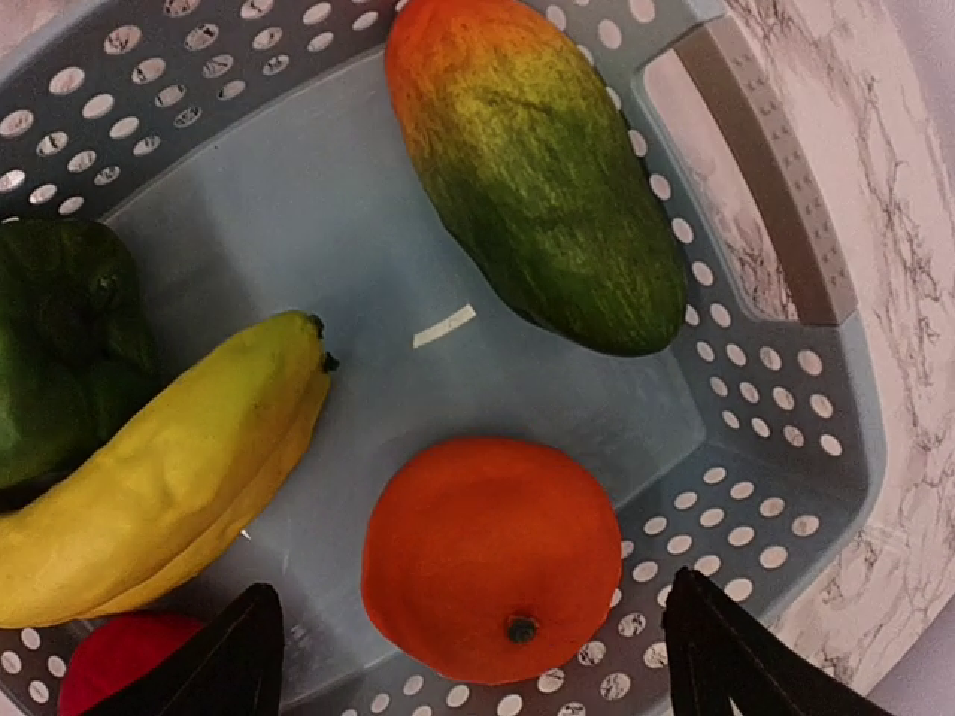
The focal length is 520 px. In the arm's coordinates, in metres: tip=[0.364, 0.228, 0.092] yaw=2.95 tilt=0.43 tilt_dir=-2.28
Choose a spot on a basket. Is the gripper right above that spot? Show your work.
Basket: at (227, 130)
Spot straight below the gripper: (451, 569)
Error right in the image ~ -0.061 m
Error up in the image ~ 0.121 m
Image right, in the arm's axes = (cos(yaw), sin(yaw)) = (cos(2.95), sin(2.95)) = (-0.982, 0.190)
Image up, in the arm's axes = (-sin(yaw), cos(yaw)) = (-0.190, -0.982)
Move = error right * image right + error up * image up = -0.061 * (-0.982, 0.190) + 0.121 * (-0.190, -0.982) = (0.037, -0.130) m
New position = tip + move = (0.364, 0.228) + (0.037, -0.130) = (0.401, 0.098) m
Distance to move = sqrt(0.037**2 + (-0.130)**2) = 0.135 m
Lined up (within 0.02 m)? 0.135 >= 0.02, so no
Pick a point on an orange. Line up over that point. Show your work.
Orange: at (493, 566)
Spot straight below the gripper: (451, 569)
Error right in the image ~ 0.009 m
Error up in the image ~ 0.000 m
Image right, in the arm's axes = (cos(yaw), sin(yaw)) = (cos(2.95), sin(2.95)) = (-0.982, 0.190)
Image up, in the arm's axes = (-sin(yaw), cos(yaw)) = (-0.190, -0.982)
Move = error right * image right + error up * image up = 0.009 * (-0.982, 0.190) + 0.000 * (-0.190, -0.982) = (-0.009, 0.002) m
New position = tip + move = (0.364, 0.228) + (-0.009, 0.002) = (0.355, 0.230) m
Distance to move = sqrt((-0.009)**2 + 0.002**2) = 0.009 m
Lined up before the move (within 0.02 m)? 0.009 < 0.02, so yes
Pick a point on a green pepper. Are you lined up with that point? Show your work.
Green pepper: at (78, 346)
Spot straight below the gripper: (451, 569)
Error right in the image ~ -0.090 m
Error up in the image ~ 0.055 m
Image right, in the arm's axes = (cos(yaw), sin(yaw)) = (cos(2.95), sin(2.95)) = (-0.982, 0.190)
Image up, in the arm's axes = (-sin(yaw), cos(yaw)) = (-0.190, -0.982)
Move = error right * image right + error up * image up = -0.090 * (-0.982, 0.190) + 0.055 * (-0.190, -0.982) = (0.078, -0.071) m
New position = tip + move = (0.364, 0.228) + (0.078, -0.071) = (0.442, 0.157) m
Distance to move = sqrt(0.078**2 + (-0.071)**2) = 0.105 m
Lined up (within 0.02 m)? 0.105 >= 0.02, so no
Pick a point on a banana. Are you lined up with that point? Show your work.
Banana: at (164, 498)
Spot straight below the gripper: (451, 569)
Error right in the image ~ -0.065 m
Error up in the image ~ 0.021 m
Image right, in the arm's axes = (cos(yaw), sin(yaw)) = (cos(2.95), sin(2.95)) = (-0.982, 0.190)
Image up, in the arm's axes = (-sin(yaw), cos(yaw)) = (-0.190, -0.982)
Move = error right * image right + error up * image up = -0.065 * (-0.982, 0.190) + 0.021 * (-0.190, -0.982) = (0.060, -0.033) m
New position = tip + move = (0.364, 0.228) + (0.060, -0.033) = (0.424, 0.195) m
Distance to move = sqrt(0.060**2 + (-0.033)**2) = 0.068 m
Lined up (within 0.02 m)? 0.068 >= 0.02, so no
